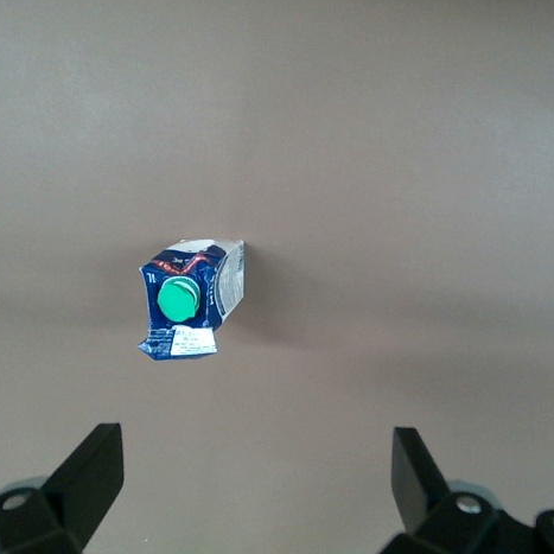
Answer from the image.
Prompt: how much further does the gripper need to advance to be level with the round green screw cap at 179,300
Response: Estimated 192 millimetres.

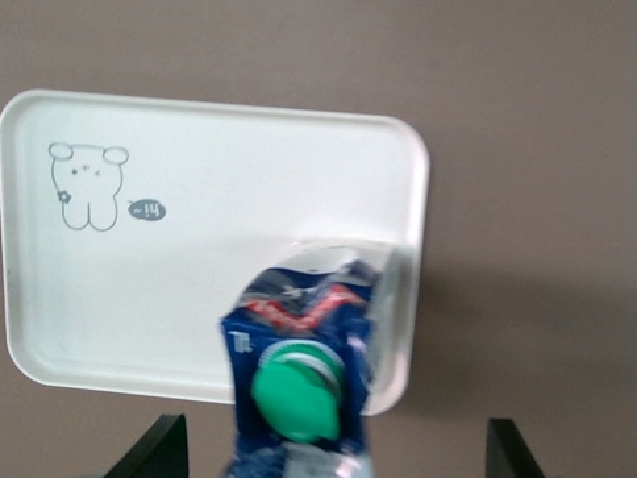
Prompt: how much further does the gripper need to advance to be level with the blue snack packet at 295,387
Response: Estimated 38 millimetres.

